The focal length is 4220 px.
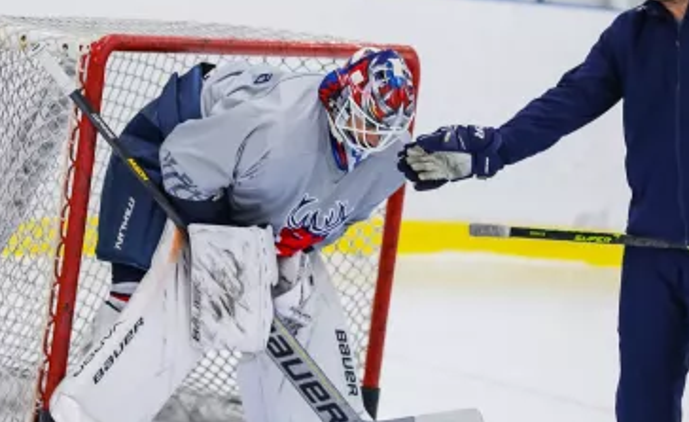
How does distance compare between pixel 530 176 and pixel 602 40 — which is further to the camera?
pixel 530 176

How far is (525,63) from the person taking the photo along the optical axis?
1399 centimetres

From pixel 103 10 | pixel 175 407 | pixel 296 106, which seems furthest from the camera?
pixel 103 10

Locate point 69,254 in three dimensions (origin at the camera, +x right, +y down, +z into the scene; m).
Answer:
(-0.47, 0.07, 7.26)

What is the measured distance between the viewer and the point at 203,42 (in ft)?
25.7

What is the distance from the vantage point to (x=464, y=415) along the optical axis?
23.4ft

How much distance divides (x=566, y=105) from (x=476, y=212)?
6626 mm

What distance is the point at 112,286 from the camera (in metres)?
7.41

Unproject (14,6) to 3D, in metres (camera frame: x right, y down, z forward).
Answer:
(-0.91, -0.56, 11.61)

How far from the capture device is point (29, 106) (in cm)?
776

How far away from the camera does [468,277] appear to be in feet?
43.1

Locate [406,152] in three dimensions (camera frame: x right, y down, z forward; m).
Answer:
(0.10, -0.10, 7.08)

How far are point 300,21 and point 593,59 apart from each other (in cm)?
593

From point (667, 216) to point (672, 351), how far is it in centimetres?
24

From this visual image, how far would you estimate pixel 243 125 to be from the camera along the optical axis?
22.5 ft

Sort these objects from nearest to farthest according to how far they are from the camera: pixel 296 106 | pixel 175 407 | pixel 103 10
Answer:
pixel 296 106 → pixel 175 407 → pixel 103 10

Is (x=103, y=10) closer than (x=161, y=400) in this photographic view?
No

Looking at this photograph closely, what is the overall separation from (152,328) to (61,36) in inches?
30.1

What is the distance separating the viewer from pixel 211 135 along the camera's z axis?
22.6ft

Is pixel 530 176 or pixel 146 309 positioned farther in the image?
pixel 530 176

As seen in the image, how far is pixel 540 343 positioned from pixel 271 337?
435cm

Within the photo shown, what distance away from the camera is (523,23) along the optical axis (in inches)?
552

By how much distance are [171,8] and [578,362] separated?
6.62 feet
